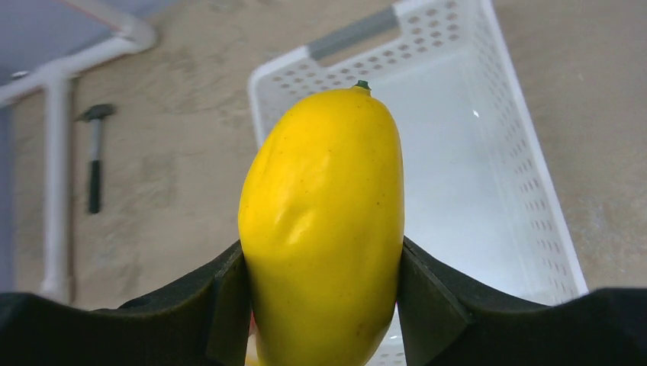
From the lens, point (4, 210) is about 589 millimeters away.
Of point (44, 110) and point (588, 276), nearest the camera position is point (588, 276).
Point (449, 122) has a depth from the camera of 316 millimeters.
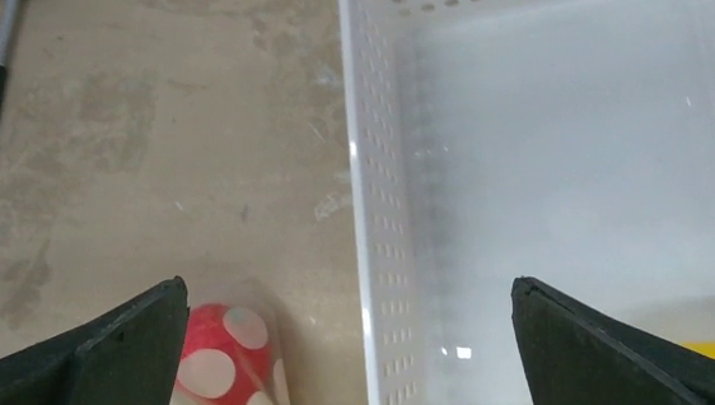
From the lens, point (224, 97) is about 398 millimeters away.
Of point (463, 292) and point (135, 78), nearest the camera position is point (463, 292).
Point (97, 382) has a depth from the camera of 99 millimeters.
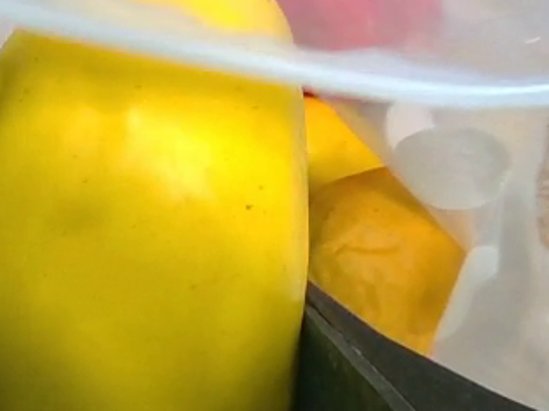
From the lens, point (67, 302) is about 101 millimeters away.
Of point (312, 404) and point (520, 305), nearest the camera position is point (312, 404).
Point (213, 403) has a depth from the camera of 110 millimeters.
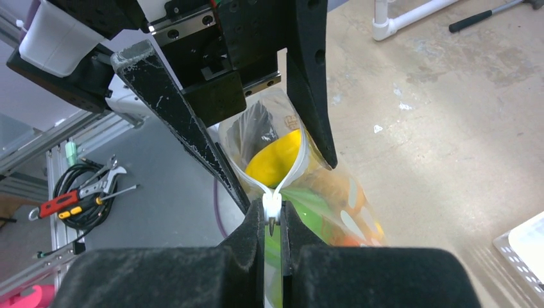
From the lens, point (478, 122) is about 501 millimeters away.
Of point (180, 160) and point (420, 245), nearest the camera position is point (420, 245).
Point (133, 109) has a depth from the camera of 445 millimeters.
